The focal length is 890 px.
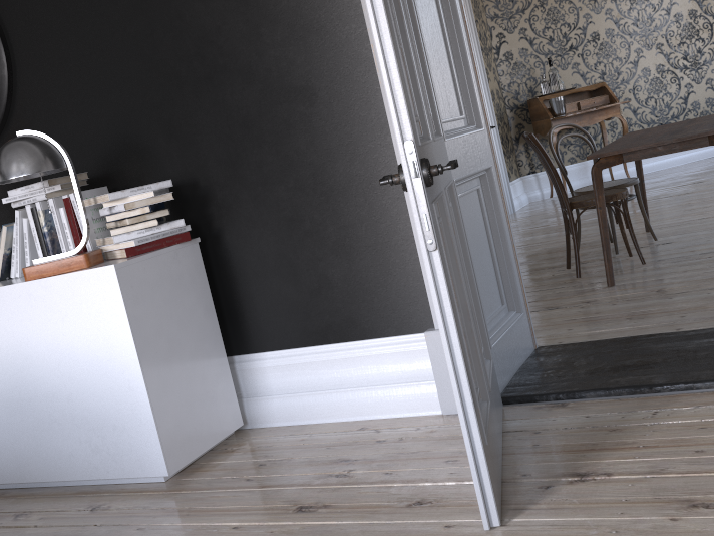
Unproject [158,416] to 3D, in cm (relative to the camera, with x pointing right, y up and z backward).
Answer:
(-76, -57, -340)

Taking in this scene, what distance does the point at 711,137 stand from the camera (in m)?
4.91

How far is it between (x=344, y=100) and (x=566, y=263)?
9.44ft

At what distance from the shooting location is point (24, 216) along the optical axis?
3879mm

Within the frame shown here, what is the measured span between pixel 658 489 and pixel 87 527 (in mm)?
1947

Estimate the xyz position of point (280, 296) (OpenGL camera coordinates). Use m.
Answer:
(-0.33, -0.12, -3.80)

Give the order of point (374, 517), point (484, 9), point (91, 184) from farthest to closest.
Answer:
point (484, 9) > point (91, 184) > point (374, 517)

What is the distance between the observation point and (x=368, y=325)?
3652 millimetres

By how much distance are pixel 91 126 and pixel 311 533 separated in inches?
87.9

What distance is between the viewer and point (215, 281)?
12.9ft

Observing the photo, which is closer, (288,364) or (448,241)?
(448,241)

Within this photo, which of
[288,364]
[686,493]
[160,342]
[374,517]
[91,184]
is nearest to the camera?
[686,493]

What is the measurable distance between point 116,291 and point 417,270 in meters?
1.16

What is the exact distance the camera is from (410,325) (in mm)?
3574

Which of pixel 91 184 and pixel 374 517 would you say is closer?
pixel 374 517

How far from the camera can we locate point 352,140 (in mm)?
3505

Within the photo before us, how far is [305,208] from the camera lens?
12.0 feet

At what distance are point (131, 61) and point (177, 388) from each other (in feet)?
4.77

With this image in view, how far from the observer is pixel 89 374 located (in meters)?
3.46

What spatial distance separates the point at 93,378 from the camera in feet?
11.3

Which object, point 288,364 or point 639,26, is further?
point 639,26

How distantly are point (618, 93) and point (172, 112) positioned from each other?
824cm

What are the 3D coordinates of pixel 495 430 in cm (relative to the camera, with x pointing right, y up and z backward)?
(45, -53, -293)
